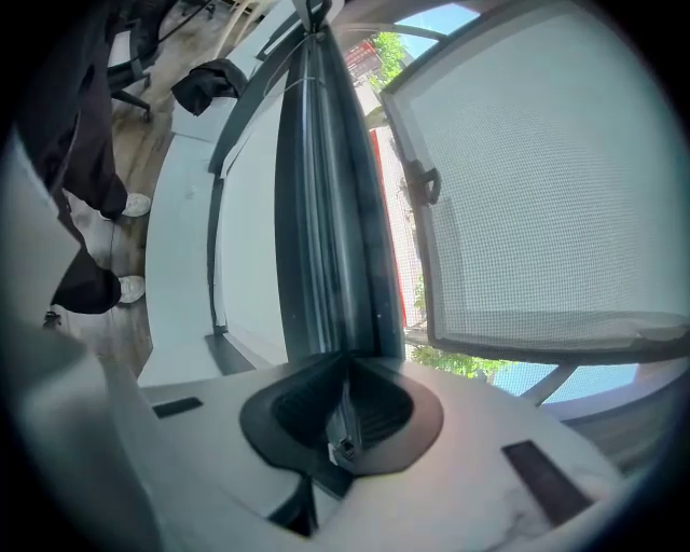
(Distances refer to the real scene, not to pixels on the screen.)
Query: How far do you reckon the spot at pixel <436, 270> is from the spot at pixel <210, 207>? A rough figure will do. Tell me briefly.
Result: approx 42 in
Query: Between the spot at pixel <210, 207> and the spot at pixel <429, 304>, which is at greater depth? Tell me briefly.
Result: I'd go with the spot at pixel <210, 207>.
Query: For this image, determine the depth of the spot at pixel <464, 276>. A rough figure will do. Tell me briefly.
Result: That's 12 in.
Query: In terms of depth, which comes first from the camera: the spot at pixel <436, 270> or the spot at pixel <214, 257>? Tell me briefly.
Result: The spot at pixel <436, 270> sits closer.
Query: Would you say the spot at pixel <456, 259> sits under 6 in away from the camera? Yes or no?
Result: no
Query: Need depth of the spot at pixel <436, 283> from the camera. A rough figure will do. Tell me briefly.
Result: The depth is 14 in.
